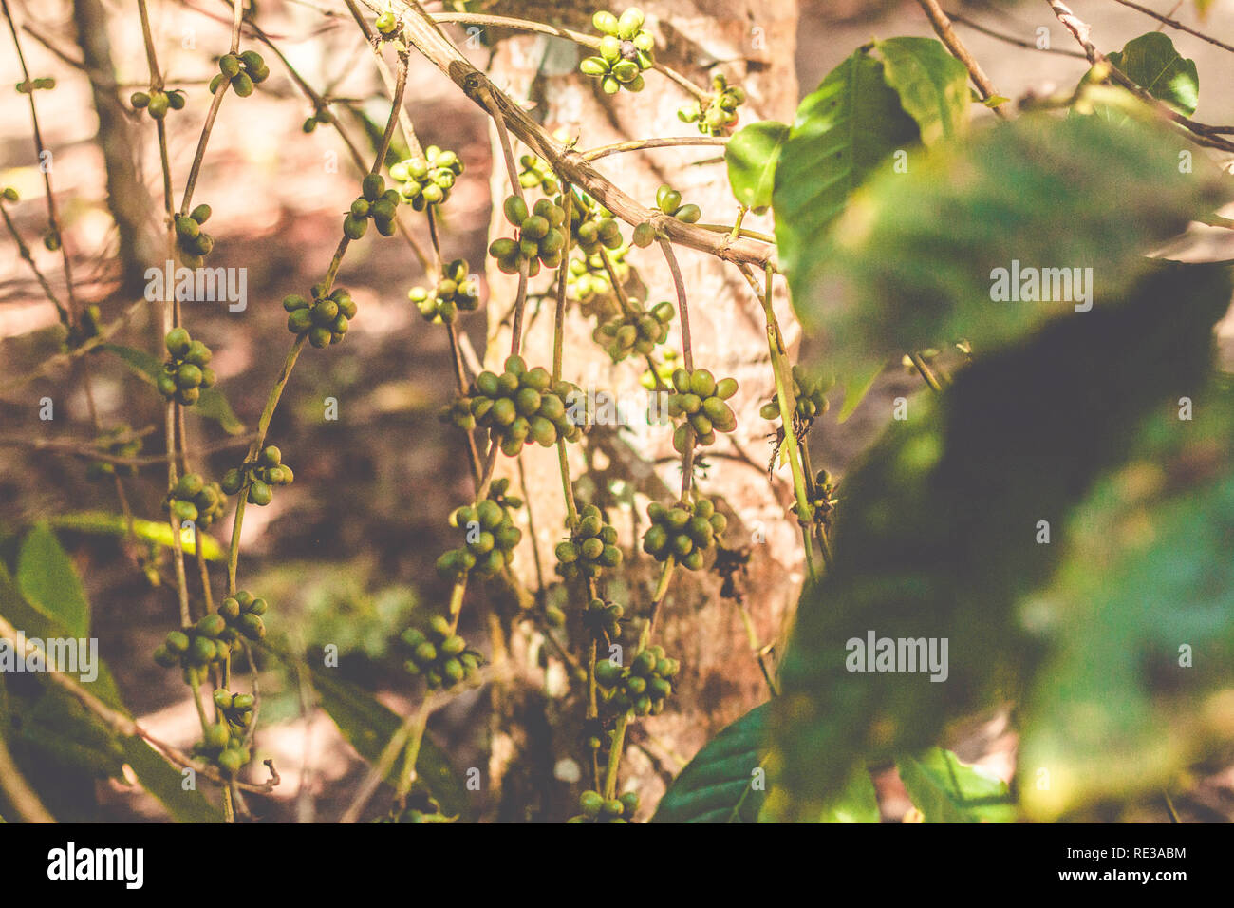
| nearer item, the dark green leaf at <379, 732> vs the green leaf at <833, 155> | The green leaf |
